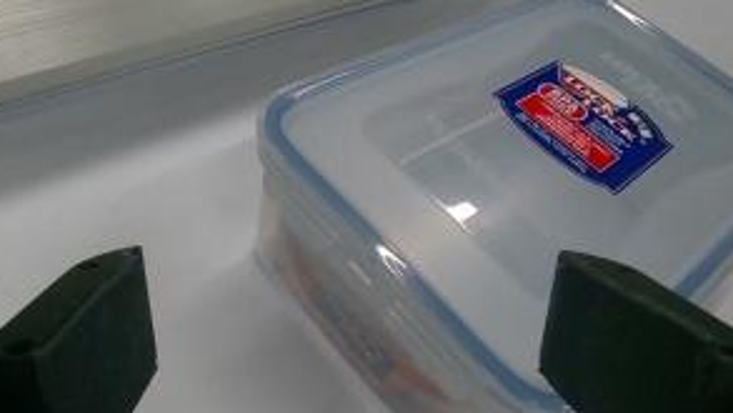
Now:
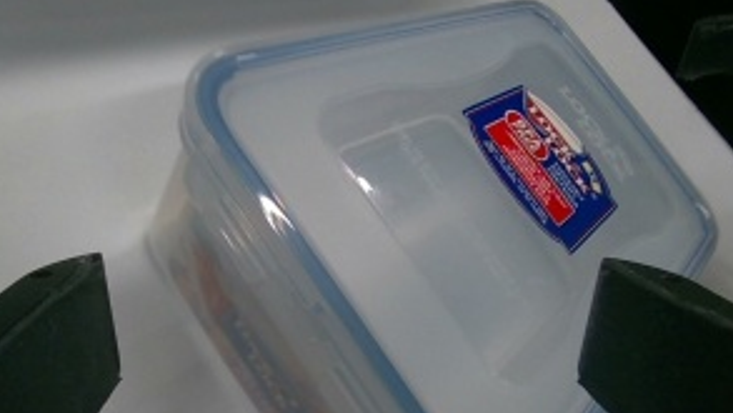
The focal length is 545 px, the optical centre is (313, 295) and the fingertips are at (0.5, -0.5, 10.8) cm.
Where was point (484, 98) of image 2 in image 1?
[515, 79]
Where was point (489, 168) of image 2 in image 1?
[524, 137]
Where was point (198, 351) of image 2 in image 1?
[303, 331]
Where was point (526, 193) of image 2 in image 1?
[563, 150]
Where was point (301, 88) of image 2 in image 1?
[347, 105]
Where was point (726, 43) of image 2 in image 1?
out of view
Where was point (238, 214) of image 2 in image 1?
[304, 201]
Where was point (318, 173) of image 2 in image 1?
[365, 163]
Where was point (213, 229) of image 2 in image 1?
[291, 220]
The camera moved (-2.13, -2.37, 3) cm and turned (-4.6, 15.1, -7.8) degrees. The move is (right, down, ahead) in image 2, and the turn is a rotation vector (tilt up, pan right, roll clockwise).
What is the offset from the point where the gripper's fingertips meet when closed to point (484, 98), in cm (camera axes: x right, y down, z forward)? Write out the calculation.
In image 1: (515, 79)
Lens distortion: small
Corrected for the turn = (515, 79) rotated by (4.6, -15.1, 7.8) degrees = (396, 62)
Disparity in x = 396 − 484 = -88 px
Pixels from centre = 396 − 313 = 83 px
Depth = (focal length × move right − pixels from centre × move ahead) ÷ disparity = (545 × (-2.13) − 83 × 3) ÷ (-88) = (-1160.85 − 249) ÷ (-88) = -1409.85 ÷ (-88) = 16.0 cm
Right of the camera = (x − centre x) × depth ÷ focal length = (484 − 313) × 16.0 ÷ 545 = 5.0 cm
Down from the camera = (y − centre y) × depth ÷ focal length = (98 − 295) × 16.0 ÷ 545 = -5.8 cm
From the fingertips = (right, down, depth) − fingertips = (5.0, -5.8, 16.0) − (0.5, -0.5, 10.8) = (4.5, -5.3, 5.2) cm
Would the fingertips close on that exact spot? no
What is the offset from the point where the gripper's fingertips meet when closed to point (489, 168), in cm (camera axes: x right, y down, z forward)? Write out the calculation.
In image 1: (524, 137)
Lens distortion: small
Corrected for the turn = (524, 137) rotated by (4.6, -15.1, 7.8) degrees = (395, 120)
Disparity in x = 395 − 489 = -94 px
Pixels from centre = 395 − 313 = 82 px
Depth = (focal length × move right − pixels from centre × move ahead) ÷ disparity = (545 × (-2.13) − 82 × 3) ÷ (-94) = (-1160.85 − 246) ÷ (-94) = -1406.85 ÷ (-94) = 15.0 cm
Right of the camera = (x − centre x) × depth ÷ focal length = (489 − 313) × 15.0 ÷ 545 = 4.8 cm
Down from the camera = (y − centre y) × depth ÷ focal length = (168 − 295) × 15.0 ÷ 545 = -3.5 cm
From the fingertips = (right, down, depth) − fingertips = (4.8, -3.5, 15.0) − (0.5, -0.5, 10.8) = (4.3, -3.0, 4.2) cm
Would the fingertips close on that exact spot? no
